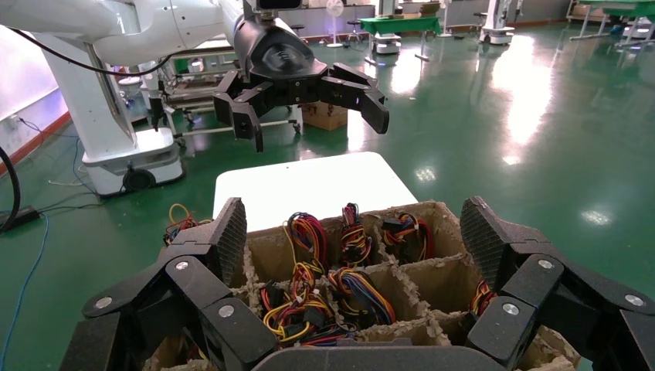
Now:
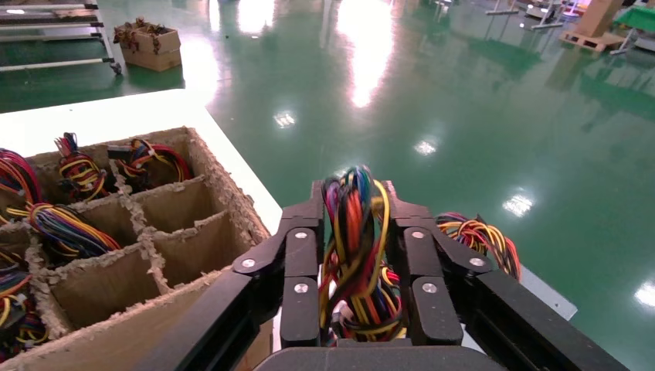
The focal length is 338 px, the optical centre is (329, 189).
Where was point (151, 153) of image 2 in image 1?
[416, 227]
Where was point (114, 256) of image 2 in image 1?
[404, 328]
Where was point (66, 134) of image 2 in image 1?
[350, 205]
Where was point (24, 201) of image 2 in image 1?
[311, 257]
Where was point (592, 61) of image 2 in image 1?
out of view
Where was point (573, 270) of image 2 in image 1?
out of view
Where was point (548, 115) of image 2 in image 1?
out of view
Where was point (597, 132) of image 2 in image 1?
out of view
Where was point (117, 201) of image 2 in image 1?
[388, 269]
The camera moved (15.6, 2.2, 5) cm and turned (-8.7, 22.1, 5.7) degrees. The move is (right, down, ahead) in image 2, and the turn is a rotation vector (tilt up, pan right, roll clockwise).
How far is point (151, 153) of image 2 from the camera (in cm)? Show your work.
Same point in image 1: (416, 227)
Lens distortion: small
With the camera's turn undone = (416, 227) rotated by (8.7, -22.1, -5.7) degrees = (284, 173)
Parallax in x = 284 - 151 = 133 px
Pixels from centre = 284 - 329 = -45 px
Depth = (focal length * move right - pixels from centre * move ahead) / parallax = (338 * 15.6 - (-45) * 5) / 133 = (5272.8 - (-225)) / 133 = 5497.8 / 133 = 41.3 cm
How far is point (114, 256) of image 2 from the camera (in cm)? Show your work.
Same point in image 1: (404, 328)
Lens distortion: small
With the camera's turn undone = (404, 328) rotated by (8.7, -22.1, -5.7) degrees = (282, 268)
Parallax in x = 282 - 114 = 168 px
Pixels from centre = 282 - 329 = -47 px
Depth = (focal length * move right - pixels from centre * move ahead) / parallax = (338 * 15.6 - (-47) * 5) / 168 = (5272.8 - (-235)) / 168 = 5507.8 / 168 = 32.8 cm
